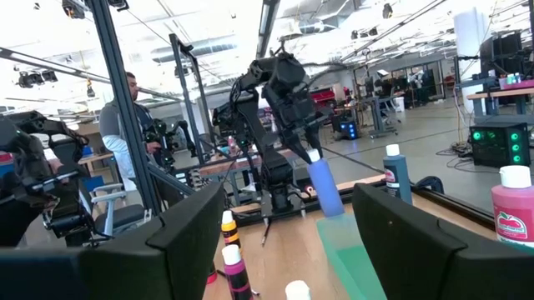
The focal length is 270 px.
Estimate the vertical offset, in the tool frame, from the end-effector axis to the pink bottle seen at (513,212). down 13.5cm
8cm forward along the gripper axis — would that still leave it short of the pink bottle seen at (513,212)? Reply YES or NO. YES
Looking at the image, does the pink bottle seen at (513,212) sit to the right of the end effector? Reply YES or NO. YES
